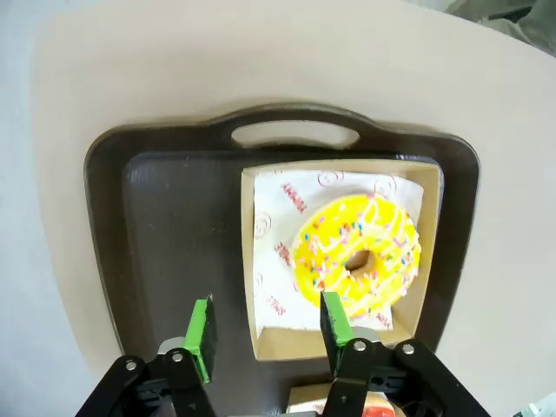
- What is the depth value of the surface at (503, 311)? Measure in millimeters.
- Roughly 287mm
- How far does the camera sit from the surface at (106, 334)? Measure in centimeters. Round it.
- Roughly 25cm
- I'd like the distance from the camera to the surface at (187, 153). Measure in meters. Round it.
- Roughly 0.21m
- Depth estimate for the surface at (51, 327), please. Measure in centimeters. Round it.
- Roughly 25cm
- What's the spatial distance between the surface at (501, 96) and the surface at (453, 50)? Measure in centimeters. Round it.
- Roughly 6cm
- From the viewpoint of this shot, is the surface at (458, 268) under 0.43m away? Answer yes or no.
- Yes
